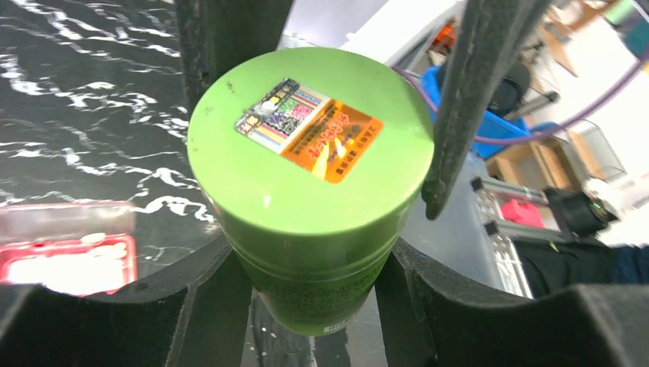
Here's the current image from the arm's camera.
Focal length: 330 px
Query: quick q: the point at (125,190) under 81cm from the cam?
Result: yes
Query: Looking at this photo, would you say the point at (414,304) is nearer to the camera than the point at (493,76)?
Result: no
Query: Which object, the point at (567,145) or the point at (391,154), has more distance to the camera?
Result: the point at (567,145)
